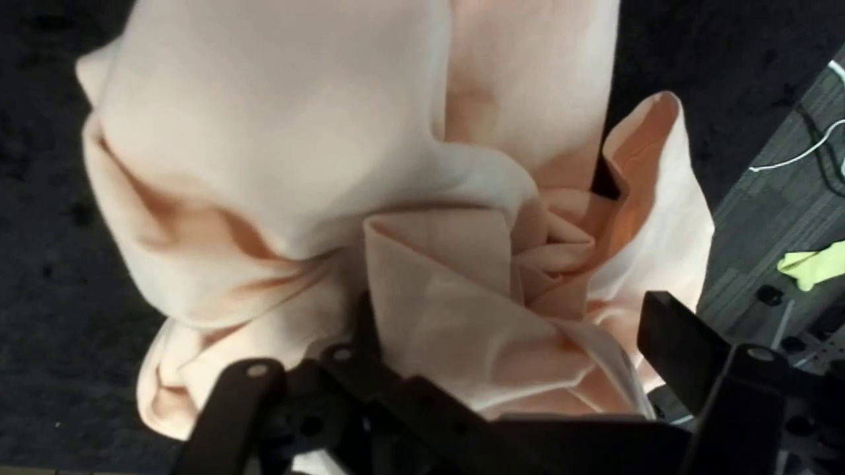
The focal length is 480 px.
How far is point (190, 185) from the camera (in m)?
0.125
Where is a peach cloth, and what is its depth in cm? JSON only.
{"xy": [369, 158], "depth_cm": 12.4}
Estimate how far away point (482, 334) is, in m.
0.142
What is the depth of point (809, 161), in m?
1.358
